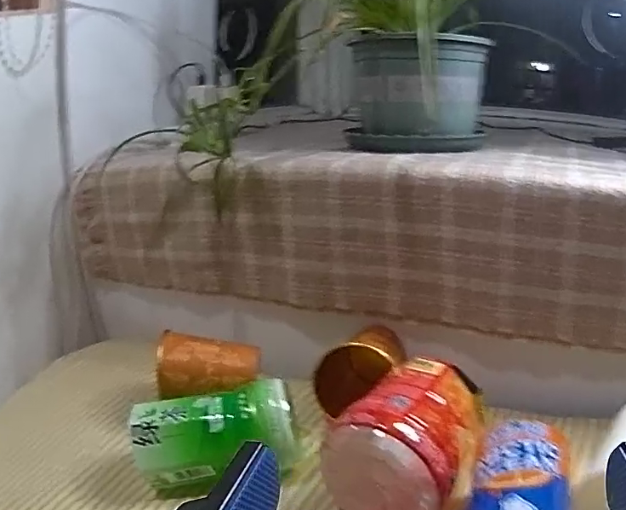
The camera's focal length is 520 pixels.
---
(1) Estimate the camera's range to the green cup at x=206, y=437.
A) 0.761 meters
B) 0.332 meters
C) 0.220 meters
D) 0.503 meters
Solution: B
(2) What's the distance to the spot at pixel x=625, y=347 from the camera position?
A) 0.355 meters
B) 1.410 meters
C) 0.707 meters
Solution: A
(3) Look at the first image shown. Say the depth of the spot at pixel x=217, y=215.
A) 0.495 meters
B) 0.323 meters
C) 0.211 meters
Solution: A
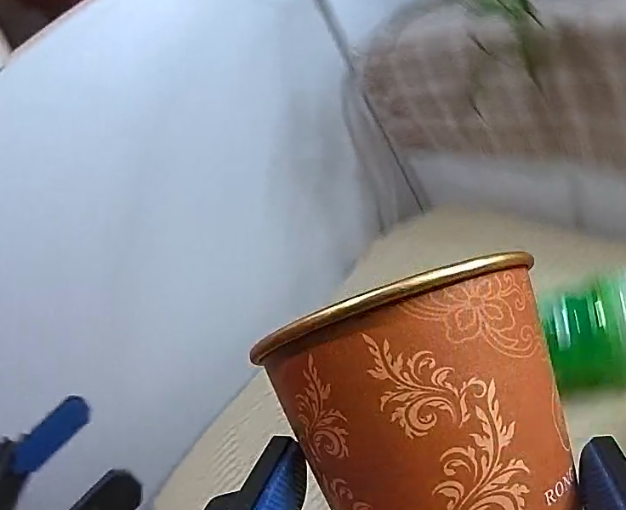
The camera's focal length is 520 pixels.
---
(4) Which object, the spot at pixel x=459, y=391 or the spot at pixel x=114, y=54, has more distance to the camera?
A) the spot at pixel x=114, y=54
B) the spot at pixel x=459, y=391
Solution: A
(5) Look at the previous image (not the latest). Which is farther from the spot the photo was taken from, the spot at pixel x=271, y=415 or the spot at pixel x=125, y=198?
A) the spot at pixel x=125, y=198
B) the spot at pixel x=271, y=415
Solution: A
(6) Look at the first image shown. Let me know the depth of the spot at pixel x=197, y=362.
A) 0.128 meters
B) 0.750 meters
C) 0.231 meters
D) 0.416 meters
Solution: D
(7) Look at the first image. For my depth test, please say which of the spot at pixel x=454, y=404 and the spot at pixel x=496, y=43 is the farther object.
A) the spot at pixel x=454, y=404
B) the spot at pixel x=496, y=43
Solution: B
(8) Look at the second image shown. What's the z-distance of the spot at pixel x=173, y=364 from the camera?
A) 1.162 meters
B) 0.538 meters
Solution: B
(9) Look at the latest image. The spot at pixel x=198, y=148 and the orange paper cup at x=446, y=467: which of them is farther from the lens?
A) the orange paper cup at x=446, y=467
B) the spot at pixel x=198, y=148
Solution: B
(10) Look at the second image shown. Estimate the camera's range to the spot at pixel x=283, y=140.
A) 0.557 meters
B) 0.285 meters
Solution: A
